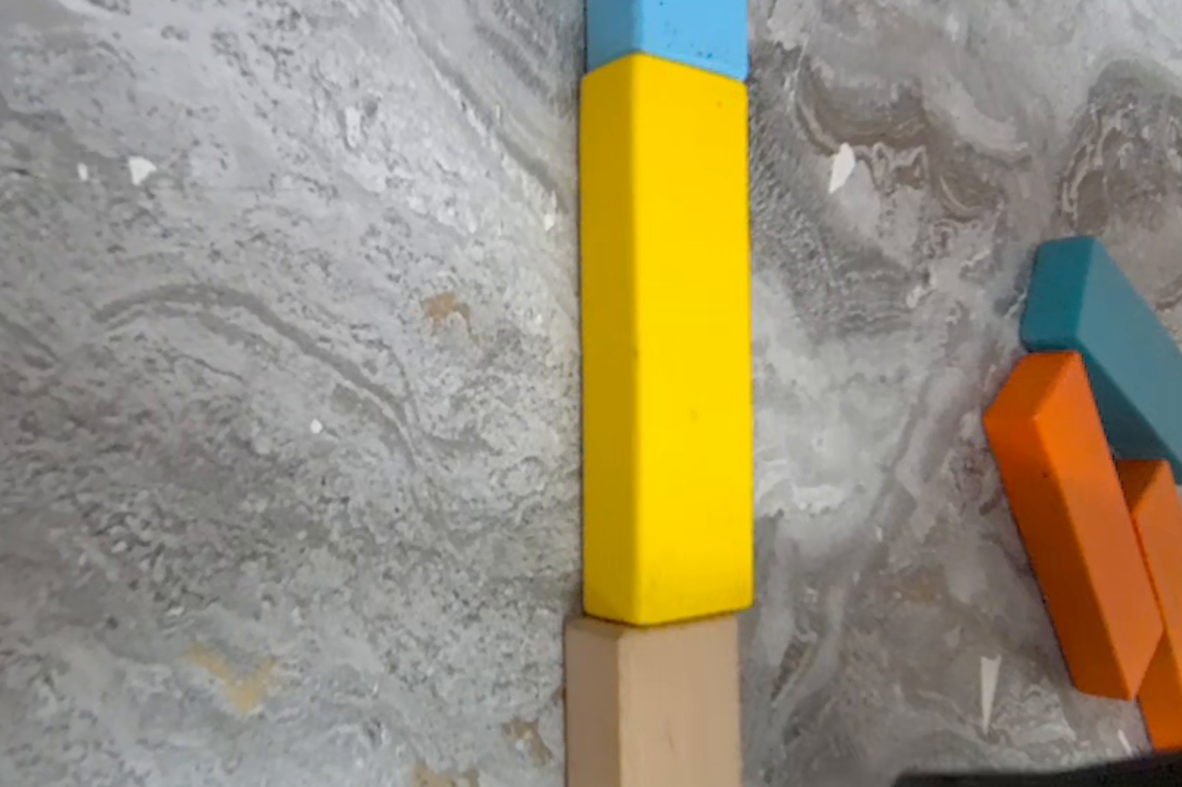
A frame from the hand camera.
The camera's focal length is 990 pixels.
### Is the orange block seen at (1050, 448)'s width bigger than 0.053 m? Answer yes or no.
No

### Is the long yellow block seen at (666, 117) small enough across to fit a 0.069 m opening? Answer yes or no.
Yes

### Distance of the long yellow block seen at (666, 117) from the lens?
0.168 m

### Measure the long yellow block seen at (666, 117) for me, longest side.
0.088 m

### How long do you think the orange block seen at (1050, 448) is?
0.089 m

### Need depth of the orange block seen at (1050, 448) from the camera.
0.244 m

